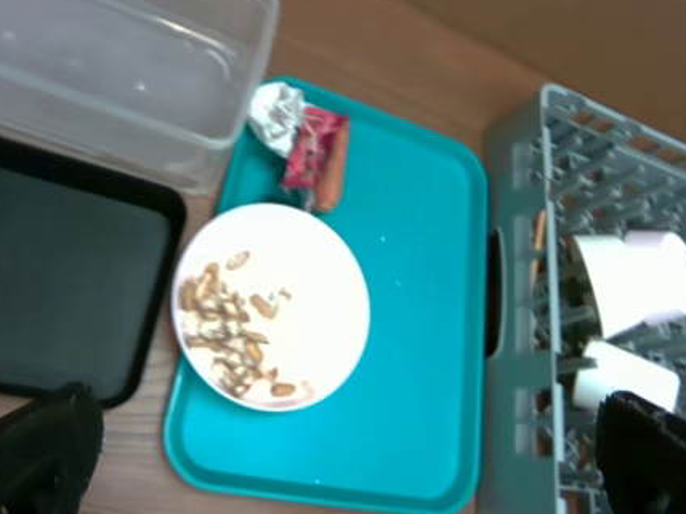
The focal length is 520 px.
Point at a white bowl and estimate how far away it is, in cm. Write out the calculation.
Pixel: (302, 263)
Edges: (198, 234), (344, 380)
Apparent size = √((344 − 198)² + (380 − 234)²) = 206 px
Actual size ≈ 18.6 cm
Depth = focal length × actual size / apparent size = 520 × 18.6 / 206 = 47.0 cm
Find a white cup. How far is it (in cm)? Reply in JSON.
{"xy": [640, 295], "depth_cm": 53.0}
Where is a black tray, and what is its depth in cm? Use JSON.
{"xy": [8, 242], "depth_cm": 42.0}
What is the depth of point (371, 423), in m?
0.49
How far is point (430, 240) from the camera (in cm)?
59.3
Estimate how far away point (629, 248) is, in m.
0.61
